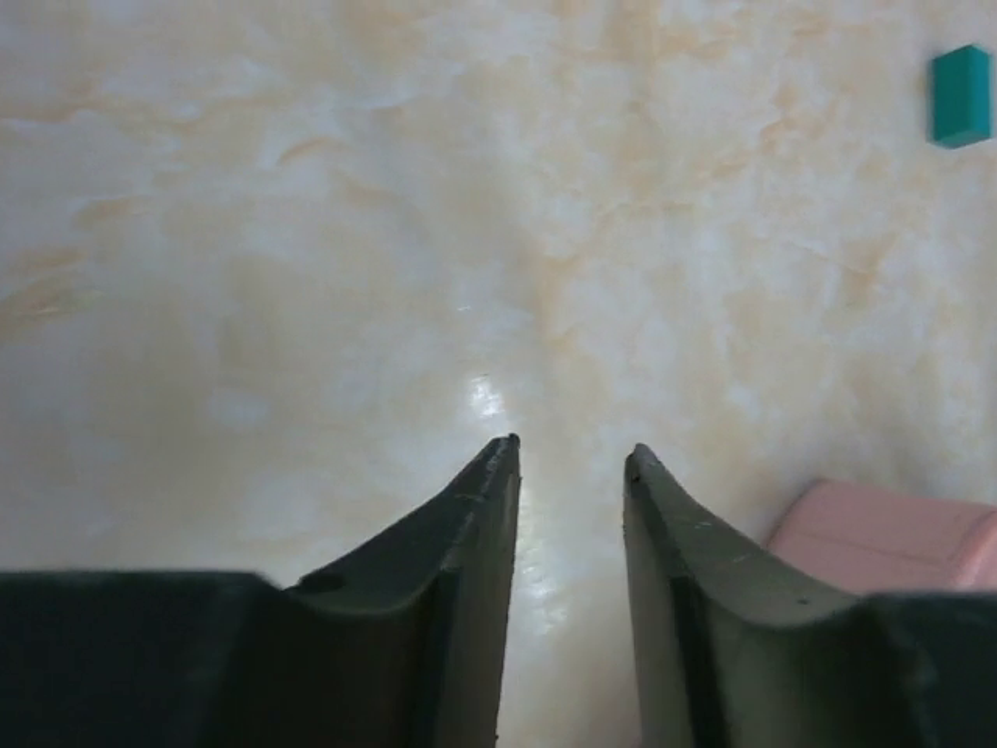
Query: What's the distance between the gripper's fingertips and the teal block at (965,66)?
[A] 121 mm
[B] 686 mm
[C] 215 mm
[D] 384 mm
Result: D
